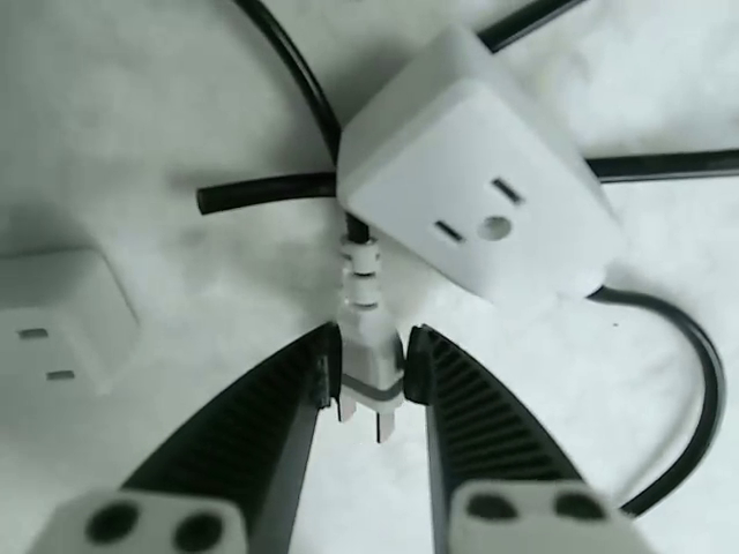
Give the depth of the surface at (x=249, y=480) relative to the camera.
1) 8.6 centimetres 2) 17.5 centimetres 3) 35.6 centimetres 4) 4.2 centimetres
1
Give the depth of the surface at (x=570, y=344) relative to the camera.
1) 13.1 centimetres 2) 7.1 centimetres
1
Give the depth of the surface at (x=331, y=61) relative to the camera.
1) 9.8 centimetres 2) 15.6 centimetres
1
